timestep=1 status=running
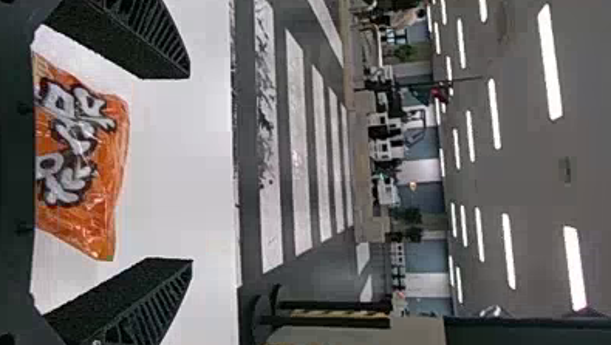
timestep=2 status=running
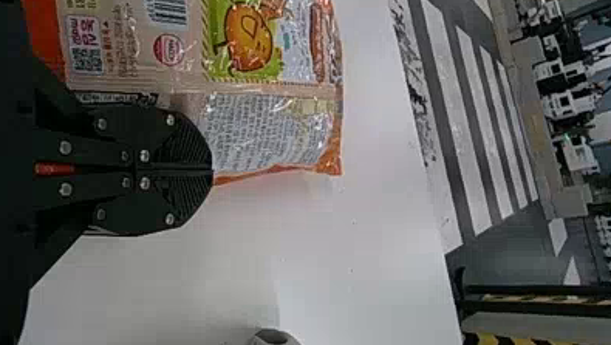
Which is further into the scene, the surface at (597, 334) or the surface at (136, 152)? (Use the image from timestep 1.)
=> the surface at (597, 334)
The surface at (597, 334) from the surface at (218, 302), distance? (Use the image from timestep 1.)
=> 1.45 m
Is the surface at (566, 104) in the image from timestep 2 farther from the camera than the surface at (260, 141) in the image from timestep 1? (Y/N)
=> Y
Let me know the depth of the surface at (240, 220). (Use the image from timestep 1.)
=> 2.21 m
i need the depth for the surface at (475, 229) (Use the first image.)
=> 8.24 m
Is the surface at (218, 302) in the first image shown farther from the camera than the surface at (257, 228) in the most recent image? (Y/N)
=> Y
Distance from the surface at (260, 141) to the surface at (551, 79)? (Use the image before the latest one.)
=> 3.29 m
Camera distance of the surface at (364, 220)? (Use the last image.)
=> 0.38 m
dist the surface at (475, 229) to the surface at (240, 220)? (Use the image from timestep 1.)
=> 7.71 m
